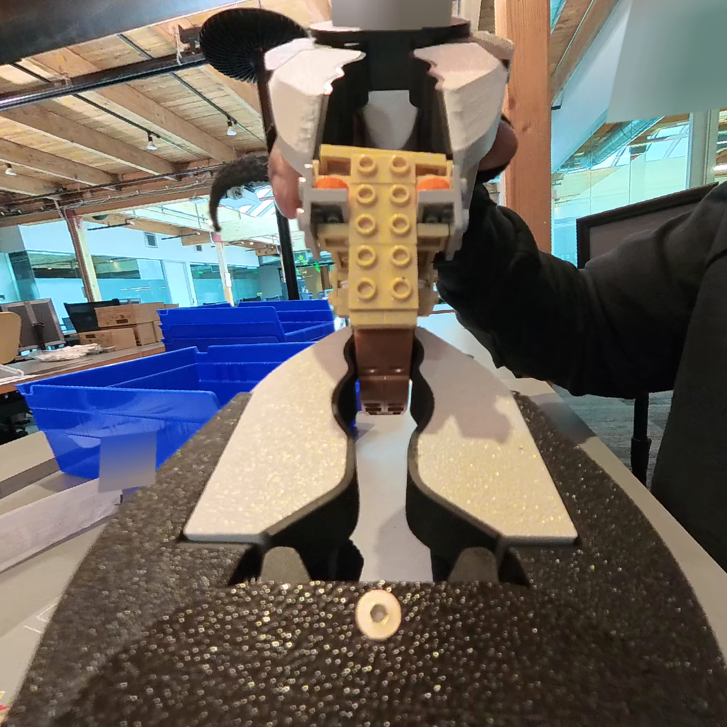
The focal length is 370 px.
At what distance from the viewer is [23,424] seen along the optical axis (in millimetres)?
3100

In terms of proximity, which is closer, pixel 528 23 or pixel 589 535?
pixel 589 535

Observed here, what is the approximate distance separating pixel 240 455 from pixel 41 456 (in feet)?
1.828

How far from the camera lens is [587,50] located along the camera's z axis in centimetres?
366.4

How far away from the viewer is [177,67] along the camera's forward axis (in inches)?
127.13

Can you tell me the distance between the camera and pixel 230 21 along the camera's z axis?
1289 mm

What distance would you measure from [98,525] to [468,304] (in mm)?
351

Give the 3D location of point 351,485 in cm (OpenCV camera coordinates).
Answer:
(-0.2, 2.4, 7.2)

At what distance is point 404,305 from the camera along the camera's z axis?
8.6 centimetres

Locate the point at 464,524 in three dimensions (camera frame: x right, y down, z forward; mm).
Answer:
(18, 28, 64)

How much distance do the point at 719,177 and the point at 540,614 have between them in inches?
214.96

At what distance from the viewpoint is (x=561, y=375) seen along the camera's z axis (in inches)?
14.59

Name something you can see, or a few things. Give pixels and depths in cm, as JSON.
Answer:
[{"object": "lego model", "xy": [382, 245], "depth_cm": 8.8}]

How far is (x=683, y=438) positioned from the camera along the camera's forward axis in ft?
0.867

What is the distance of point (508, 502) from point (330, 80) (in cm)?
12.7

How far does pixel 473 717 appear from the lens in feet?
0.132

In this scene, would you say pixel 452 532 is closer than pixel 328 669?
No

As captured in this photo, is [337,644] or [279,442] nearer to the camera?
[337,644]
